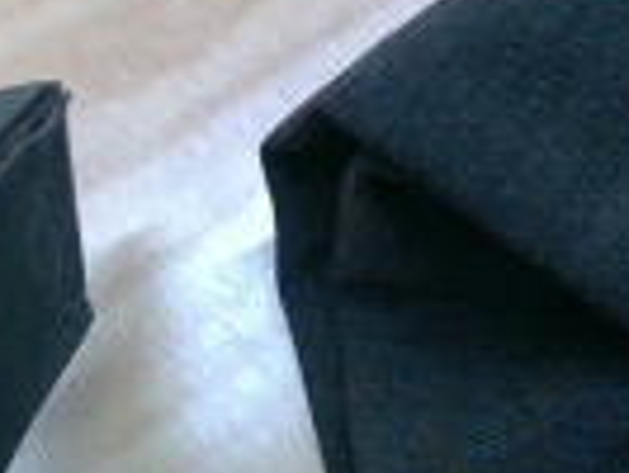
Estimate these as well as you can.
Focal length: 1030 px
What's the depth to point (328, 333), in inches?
4.0 inches.
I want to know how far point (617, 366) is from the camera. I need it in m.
0.096 metres.
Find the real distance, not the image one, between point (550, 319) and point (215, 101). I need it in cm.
4.9 centimetres.
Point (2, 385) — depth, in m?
0.086 metres.
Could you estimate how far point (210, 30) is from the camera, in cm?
12.6 centimetres.
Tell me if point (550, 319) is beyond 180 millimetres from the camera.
No.
